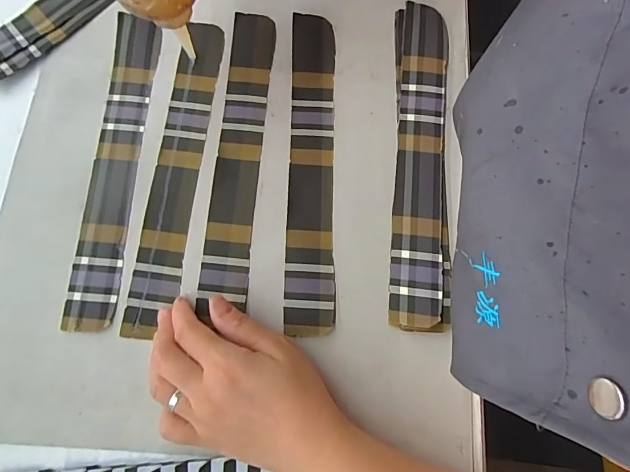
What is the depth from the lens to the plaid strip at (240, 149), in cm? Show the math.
Opposite edges: (239, 13), (206, 322)
Physical span across the view ≈ 25.5 cm
Span in pixels = √((239 - 206)² + (322 - 13)²) = 311 px
Focal length ≈ 390 px
Depth = focal length × physical span / span in pixels = 390 × 25.5 / 311 = 32.0 cm
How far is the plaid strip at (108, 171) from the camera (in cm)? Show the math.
Opposite edges: (144, 20), (85, 331)
Physical span across the view ≈ 25.6 cm
Span in pixels = √((144 - 85)² + (331 - 20)²) = 317 px
Depth = focal length × physical span / span in pixels = 390 × 25.6 / 317 = 31.5 cm
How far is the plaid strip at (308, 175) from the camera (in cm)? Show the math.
Opposite edges: (310, 15), (308, 336)
Physical span across the view ≈ 25.8 cm
Span in pixels = √((310 - 308)² + (336 - 15)²) = 321 px
Depth = focal length × physical span / span in pixels = 390 × 25.8 / 321 = 31.3 cm
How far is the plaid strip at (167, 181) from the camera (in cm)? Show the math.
Opposite edges: (211, 24), (143, 339)
Physical span across the view ≈ 26.1 cm
Span in pixels = √((211 - 143)² + (339 - 24)²) = 322 px
Depth = focal length × physical span / span in pixels = 390 × 26.1 / 322 = 31.6 cm
